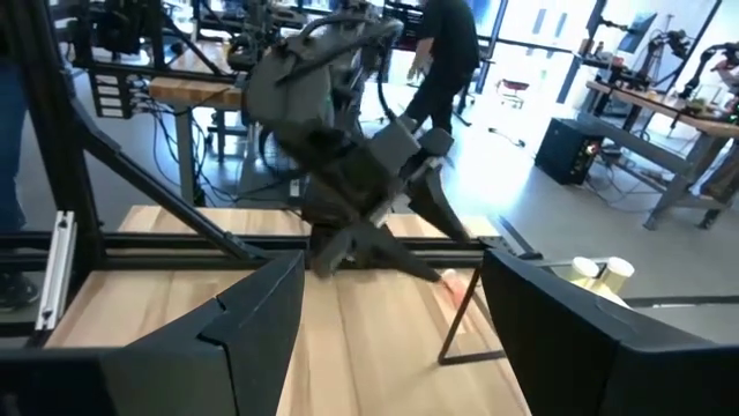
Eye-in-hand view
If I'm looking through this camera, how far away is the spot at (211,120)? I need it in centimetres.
263.6
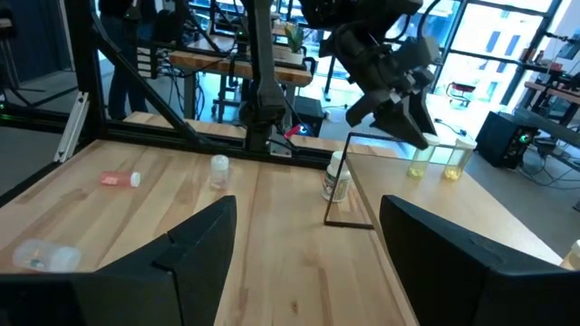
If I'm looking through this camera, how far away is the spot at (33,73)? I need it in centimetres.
300.1
